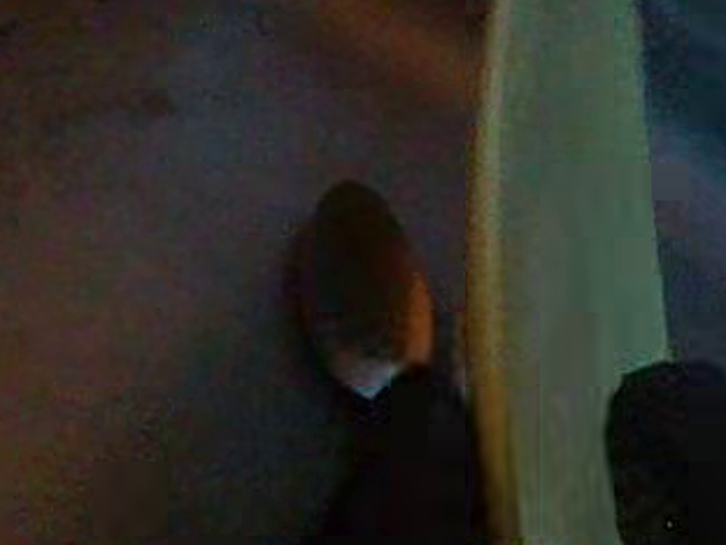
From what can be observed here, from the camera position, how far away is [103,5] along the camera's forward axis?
0.824ft

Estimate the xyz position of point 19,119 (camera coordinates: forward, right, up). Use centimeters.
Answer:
(23.5, -8.0, 3.5)

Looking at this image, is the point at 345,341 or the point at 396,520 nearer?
the point at 396,520

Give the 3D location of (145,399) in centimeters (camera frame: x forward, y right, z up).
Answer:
(22.3, -5.0, -3.0)

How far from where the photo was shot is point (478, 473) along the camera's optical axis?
8.8 centimetres

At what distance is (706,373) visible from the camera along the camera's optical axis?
9.3 cm

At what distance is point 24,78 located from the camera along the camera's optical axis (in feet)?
0.78

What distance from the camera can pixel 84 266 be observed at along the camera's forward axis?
0.757 ft

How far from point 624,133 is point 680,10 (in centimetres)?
10.2

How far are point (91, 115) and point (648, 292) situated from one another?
142 mm

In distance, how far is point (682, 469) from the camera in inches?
3.00

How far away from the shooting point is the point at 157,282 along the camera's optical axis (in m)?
0.24

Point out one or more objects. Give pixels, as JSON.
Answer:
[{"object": "plate", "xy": [561, 259]}, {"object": "spoon", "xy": [364, 292]}]

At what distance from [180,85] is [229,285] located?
0.182ft

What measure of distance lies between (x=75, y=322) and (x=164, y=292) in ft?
0.07

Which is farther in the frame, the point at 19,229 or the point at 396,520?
the point at 19,229

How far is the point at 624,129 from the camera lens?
0.20 meters
